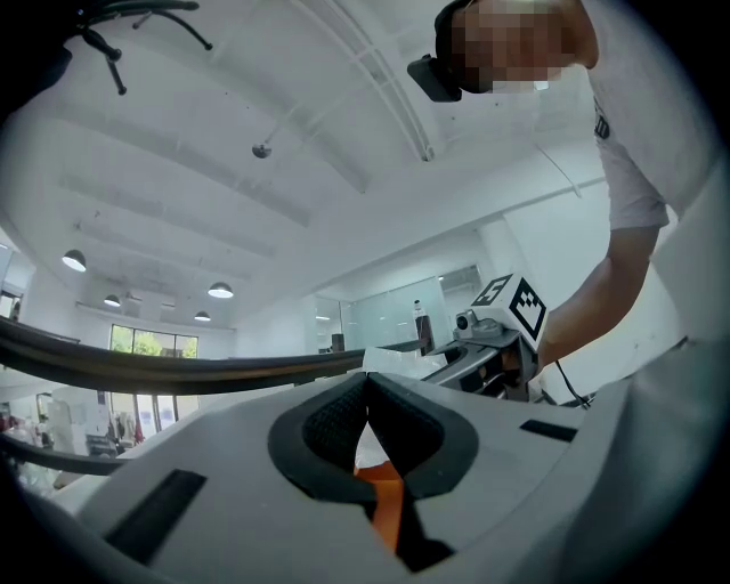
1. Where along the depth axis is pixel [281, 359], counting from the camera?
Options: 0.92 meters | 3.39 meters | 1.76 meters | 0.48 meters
0.48 meters
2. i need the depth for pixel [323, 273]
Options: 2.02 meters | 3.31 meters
3.31 meters
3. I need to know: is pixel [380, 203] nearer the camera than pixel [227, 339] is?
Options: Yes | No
Yes
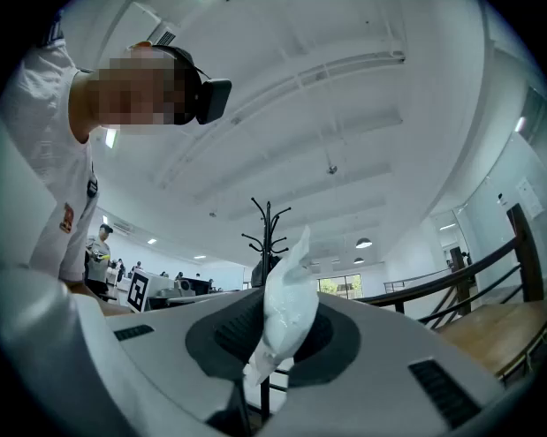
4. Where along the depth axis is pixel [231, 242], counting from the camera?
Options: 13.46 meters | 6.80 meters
6.80 meters
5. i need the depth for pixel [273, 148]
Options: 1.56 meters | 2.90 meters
2.90 meters
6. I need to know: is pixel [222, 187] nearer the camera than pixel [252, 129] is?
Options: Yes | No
No
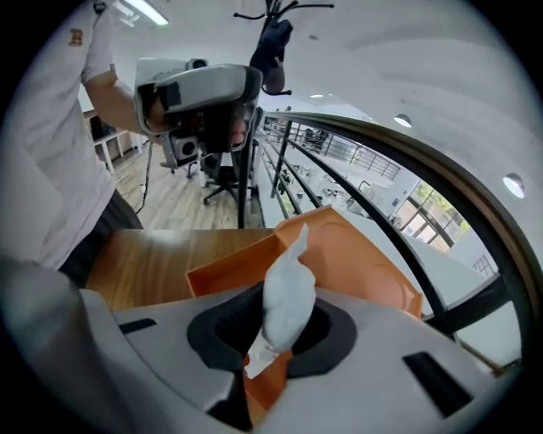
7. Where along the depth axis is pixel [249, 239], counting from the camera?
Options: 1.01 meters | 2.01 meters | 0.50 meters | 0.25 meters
0.25 meters
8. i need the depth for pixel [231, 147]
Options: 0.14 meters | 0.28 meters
0.14 meters
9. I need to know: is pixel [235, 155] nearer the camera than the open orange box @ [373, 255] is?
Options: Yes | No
No
